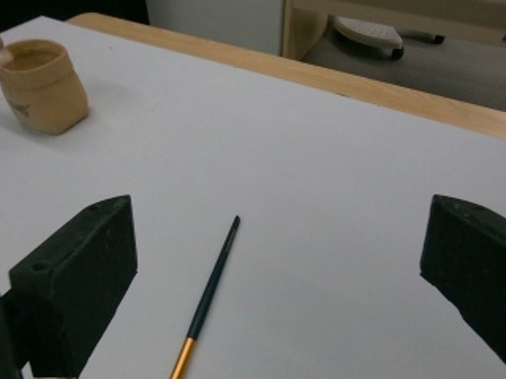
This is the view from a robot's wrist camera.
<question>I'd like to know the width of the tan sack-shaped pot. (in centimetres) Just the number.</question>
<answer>7.1</answer>
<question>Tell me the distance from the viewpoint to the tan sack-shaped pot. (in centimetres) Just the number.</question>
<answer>34.1</answer>
